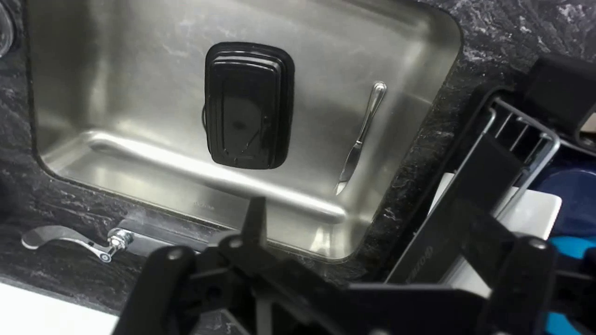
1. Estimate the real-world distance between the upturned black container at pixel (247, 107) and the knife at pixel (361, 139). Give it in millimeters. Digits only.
205
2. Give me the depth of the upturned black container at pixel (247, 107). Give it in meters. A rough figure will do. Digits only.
0.57
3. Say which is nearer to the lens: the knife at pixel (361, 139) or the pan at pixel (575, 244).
pan
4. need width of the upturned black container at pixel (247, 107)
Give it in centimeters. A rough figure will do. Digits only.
15
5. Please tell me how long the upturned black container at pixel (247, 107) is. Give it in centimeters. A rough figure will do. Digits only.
22
